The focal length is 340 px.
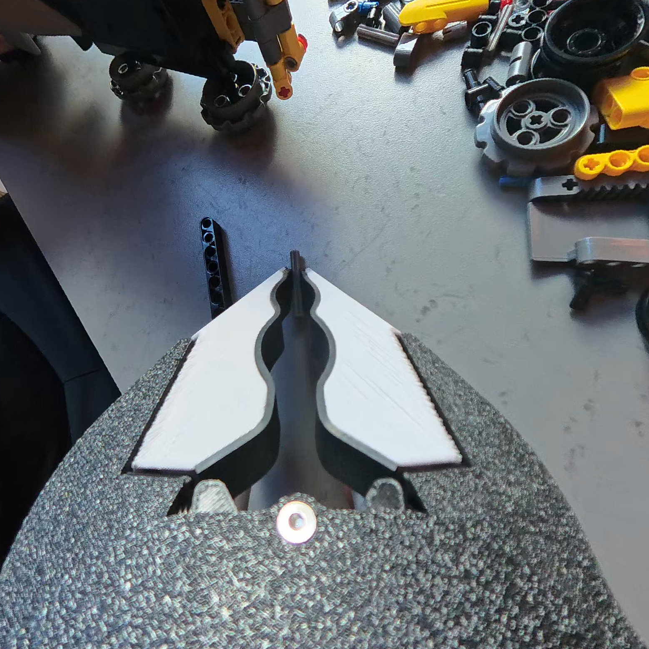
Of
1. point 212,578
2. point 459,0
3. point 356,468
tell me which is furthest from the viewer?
point 459,0

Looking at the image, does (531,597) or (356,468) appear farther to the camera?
(356,468)

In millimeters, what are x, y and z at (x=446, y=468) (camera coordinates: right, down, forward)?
(23, 27, 67)

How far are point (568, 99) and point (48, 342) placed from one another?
0.40 meters

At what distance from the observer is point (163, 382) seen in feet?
0.26

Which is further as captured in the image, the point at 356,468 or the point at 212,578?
the point at 356,468

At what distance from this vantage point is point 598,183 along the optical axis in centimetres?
12.5

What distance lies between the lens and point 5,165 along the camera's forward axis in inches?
8.51

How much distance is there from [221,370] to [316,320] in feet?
0.11

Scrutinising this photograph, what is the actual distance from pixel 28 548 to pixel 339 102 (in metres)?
0.19

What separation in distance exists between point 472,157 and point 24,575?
0.592 ft

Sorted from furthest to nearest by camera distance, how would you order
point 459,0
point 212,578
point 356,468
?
point 459,0 > point 356,468 > point 212,578

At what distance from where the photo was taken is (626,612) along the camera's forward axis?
0.11m

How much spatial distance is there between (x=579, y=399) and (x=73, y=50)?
0.36 meters

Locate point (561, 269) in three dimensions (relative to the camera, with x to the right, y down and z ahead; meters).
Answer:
(0.087, -0.021, 0.131)

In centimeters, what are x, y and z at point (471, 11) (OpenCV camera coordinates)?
(6.5, -14.1, 14.8)

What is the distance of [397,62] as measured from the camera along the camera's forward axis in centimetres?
15.5

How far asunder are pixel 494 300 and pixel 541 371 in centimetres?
2.9

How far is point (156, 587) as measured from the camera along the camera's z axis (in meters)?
0.04

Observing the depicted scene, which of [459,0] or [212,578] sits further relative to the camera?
[459,0]

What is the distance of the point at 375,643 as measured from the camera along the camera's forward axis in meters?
0.04

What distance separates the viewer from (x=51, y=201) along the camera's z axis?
199mm

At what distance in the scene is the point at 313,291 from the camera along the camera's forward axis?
0.12 m
